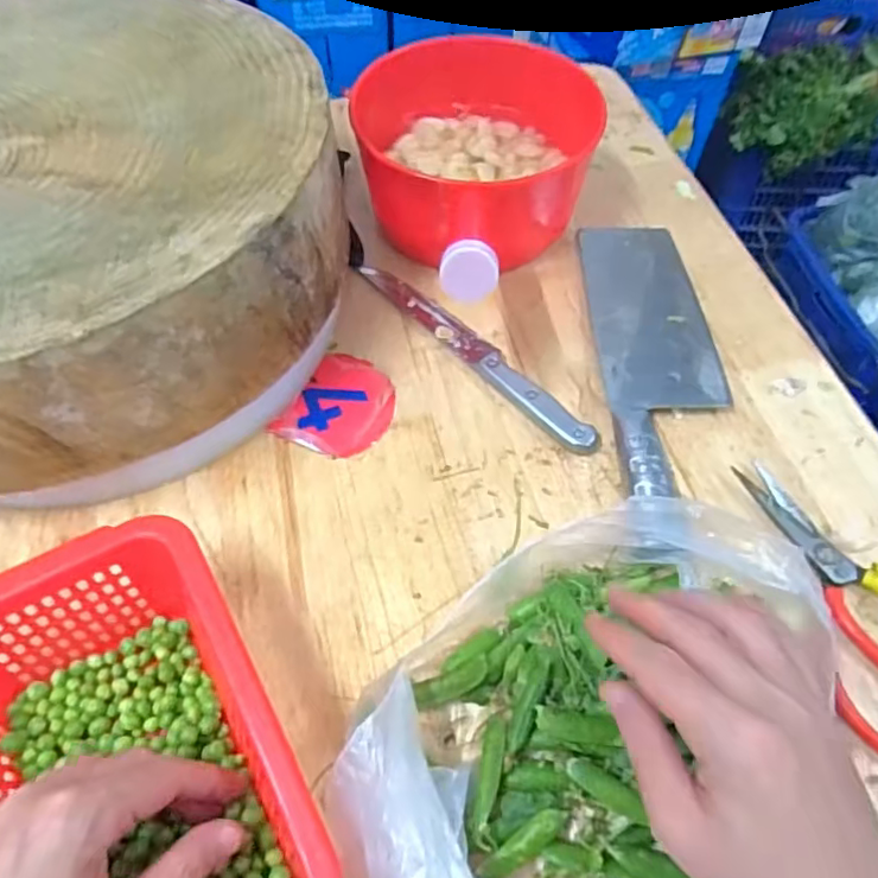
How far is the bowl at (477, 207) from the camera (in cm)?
59.2
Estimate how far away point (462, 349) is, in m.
0.534
